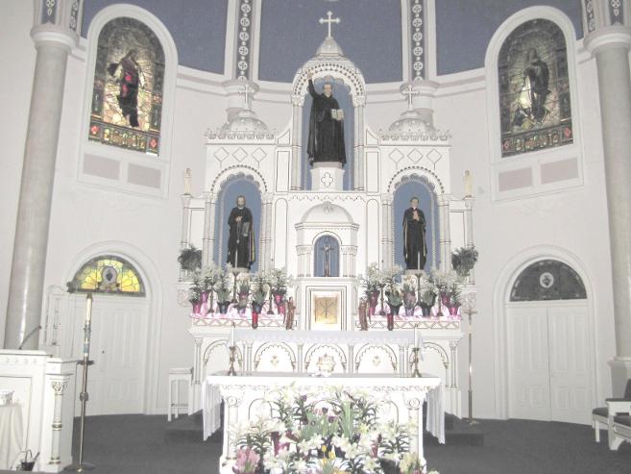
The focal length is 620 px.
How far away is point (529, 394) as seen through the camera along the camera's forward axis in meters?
12.0

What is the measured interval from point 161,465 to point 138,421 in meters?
4.05

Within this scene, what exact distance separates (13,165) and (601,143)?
10.8 metres

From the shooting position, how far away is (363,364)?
35.5ft

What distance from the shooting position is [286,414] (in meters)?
3.36

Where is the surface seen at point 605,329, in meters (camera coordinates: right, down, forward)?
(5.23, 1.66, 11.12)

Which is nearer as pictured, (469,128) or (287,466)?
(287,466)

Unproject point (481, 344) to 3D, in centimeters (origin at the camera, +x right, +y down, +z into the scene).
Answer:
(336, 217, 1250)

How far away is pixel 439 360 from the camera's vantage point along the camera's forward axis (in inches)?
434

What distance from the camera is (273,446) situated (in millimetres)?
3280

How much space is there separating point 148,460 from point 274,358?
3.56m

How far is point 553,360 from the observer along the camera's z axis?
11792 millimetres

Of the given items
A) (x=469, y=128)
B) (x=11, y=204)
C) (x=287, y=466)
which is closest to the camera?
(x=287, y=466)

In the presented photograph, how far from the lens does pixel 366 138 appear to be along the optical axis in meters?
12.8

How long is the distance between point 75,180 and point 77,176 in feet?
0.29

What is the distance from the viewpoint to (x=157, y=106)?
13.6 metres

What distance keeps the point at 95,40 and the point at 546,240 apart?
9932 mm

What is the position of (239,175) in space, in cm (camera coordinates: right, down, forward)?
(-158, -128, 1293)

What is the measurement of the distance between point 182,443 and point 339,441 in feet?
20.9

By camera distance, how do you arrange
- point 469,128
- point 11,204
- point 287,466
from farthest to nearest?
point 469,128
point 11,204
point 287,466

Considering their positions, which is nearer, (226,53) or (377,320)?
(377,320)

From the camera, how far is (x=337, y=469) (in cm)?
281
